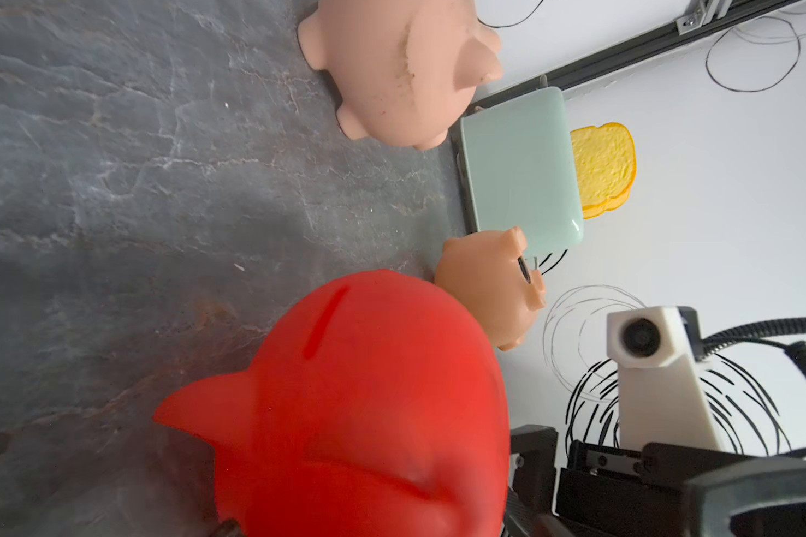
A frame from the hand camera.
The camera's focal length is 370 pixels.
distance from fingertips to the red piggy bank at (359, 430) (metres) ... 0.02
jaw alignment to the pale pink piggy bank at (398, 39) (metres; positive means right and up) ... +0.01, +0.12
fingertip plane to the pale pink piggy bank at (398, 39) (metres) ... 0.19
